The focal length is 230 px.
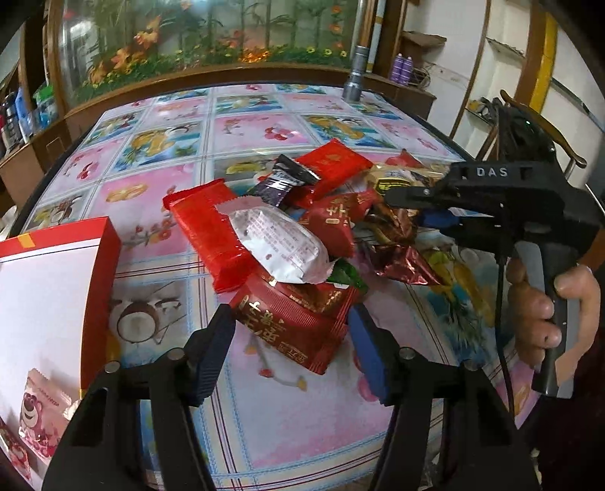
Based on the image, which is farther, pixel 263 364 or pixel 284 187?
pixel 284 187

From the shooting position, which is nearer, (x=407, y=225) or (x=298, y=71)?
(x=407, y=225)

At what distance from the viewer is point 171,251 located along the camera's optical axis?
6.30 inches

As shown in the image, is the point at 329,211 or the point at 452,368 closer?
the point at 452,368

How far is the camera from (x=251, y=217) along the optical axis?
0.126m

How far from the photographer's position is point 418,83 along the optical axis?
45.81 inches

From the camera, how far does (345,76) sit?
1.099 metres

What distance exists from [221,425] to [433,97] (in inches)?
75.46

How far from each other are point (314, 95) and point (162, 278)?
0.517 metres

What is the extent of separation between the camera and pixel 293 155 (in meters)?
0.259

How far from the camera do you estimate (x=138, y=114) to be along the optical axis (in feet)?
1.177

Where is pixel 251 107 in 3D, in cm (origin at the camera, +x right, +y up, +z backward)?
(-7.4, 26.2, -37.4)

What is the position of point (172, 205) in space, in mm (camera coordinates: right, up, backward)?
(-95, 34, -168)

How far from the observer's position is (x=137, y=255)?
0.154m

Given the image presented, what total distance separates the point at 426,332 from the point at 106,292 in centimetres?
22.4

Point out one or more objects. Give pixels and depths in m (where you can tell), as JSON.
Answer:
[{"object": "metal flashlight", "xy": [356, 81], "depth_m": 0.445}, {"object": "dark red snack packet", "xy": [299, 321], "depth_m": 0.111}, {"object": "flowered tablecloth", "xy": [265, 125], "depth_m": 0.315}, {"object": "wooden chair", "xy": [558, 136]}, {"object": "glass-fronted cabinet", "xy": [212, 38]}]

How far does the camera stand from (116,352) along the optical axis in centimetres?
10.6

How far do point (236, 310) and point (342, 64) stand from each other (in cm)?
155.8
